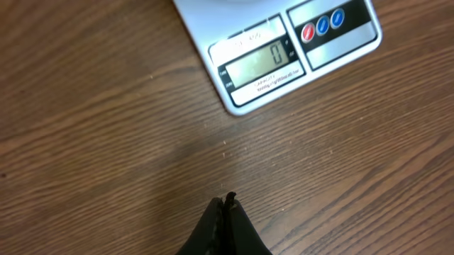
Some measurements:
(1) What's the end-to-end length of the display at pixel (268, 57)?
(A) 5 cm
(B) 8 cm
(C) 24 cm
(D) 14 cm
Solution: A
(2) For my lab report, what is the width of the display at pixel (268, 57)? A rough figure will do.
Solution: 2 cm
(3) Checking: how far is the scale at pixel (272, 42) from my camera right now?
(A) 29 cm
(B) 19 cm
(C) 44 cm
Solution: B
